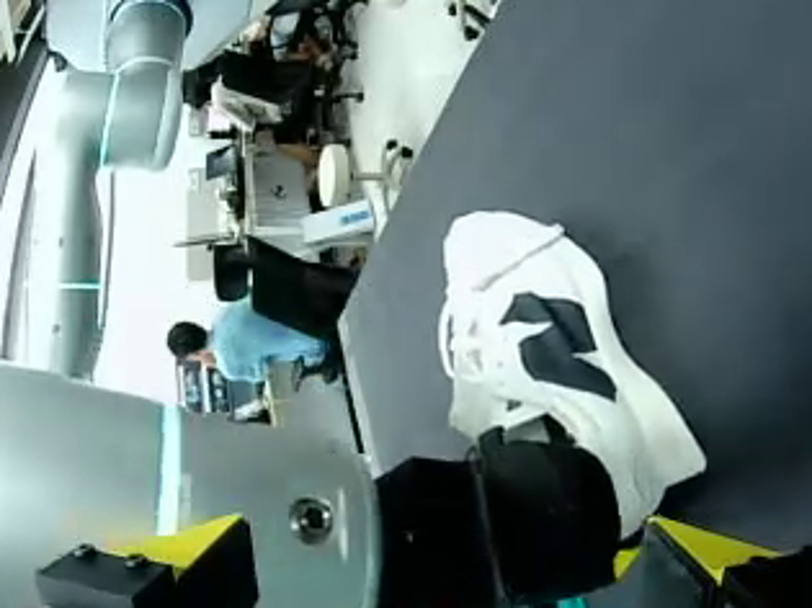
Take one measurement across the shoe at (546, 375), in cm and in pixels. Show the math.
True size ≈ 12.9 cm
Edge pixels: (457, 426), (618, 335)
Apparent size = √((618 − 457)² + (426 − 335)²) = 185 px
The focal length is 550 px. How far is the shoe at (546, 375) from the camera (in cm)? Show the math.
Depth = focal length × true size / apparent size = 550 × 12.9 / 185 = 38.4 cm
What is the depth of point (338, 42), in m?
3.483
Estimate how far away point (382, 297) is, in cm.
102.7
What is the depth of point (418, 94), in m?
2.617
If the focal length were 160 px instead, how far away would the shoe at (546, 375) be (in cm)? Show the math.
Depth = focal length × true size / apparent size = 160 × 12.9 / 185 = 11.2 cm
